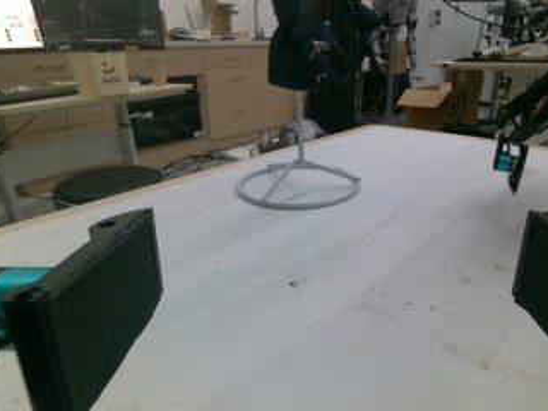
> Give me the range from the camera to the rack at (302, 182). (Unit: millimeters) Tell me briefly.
The rack at (302, 182) sits 429 mm from the camera.
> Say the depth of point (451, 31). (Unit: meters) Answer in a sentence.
Seen from the camera, point (451, 31) lies at a depth of 3.58 m.
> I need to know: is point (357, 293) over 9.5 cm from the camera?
yes
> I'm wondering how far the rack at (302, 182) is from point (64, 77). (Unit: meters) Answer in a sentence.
In the real scene, point (64, 77) and the rack at (302, 182) are separated by 2.13 m, point to point.
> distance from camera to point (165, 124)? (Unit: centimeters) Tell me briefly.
Point (165, 124) lies at roughly 271 cm from the camera.
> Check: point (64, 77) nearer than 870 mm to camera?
no
